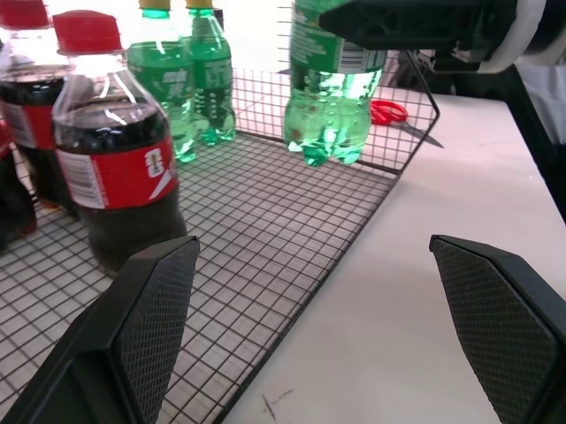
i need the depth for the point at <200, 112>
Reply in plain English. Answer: The camera is 39.1 centimetres from the point at <200, 112>.
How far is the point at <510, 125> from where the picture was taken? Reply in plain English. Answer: 55.0 centimetres from the camera.
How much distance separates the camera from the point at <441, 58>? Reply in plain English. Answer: Approximately 19.9 centimetres.
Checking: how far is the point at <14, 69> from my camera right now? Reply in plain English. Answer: I'd estimate 22.6 centimetres.
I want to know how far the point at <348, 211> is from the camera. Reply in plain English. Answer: 31.8 centimetres from the camera.
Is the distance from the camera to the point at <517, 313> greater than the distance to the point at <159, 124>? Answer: No
